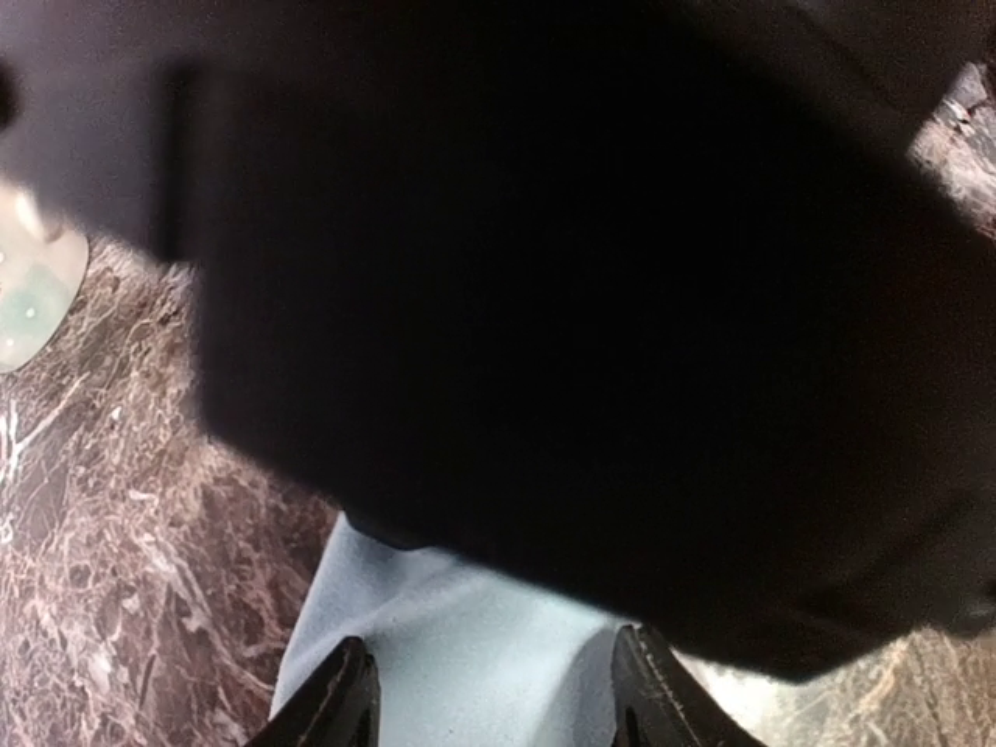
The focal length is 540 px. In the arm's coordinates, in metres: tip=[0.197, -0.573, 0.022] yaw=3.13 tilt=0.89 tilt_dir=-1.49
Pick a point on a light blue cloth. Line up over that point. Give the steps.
Light blue cloth: pixel (489, 660)
Spot straight below the gripper: (500, 656)
Gap right in the picture ~ -0.002 m
Gap up in the picture ~ 0.000 m
Picture right, in the arm's axes = (cos(yaw), sin(yaw)) = (cos(3.13), sin(3.13)) = (-1.000, 0.012)
Picture up, in the arm's axes = (-sin(yaw), cos(yaw)) = (-0.012, -1.000)
Move = gap right * picture right + gap up * picture up = -0.002 * (-1.000, 0.012) + 0.000 * (-0.012, -1.000) = (0.002, 0.000) m
New position = tip + move = (0.197, -0.573) + (0.002, 0.000) = (0.199, -0.573) m
Length of the move = sqrt(0.002**2 + 0.000**2) = 0.002 m
Lined up already (within 0.02 m)? 0.002 < 0.02, so yes
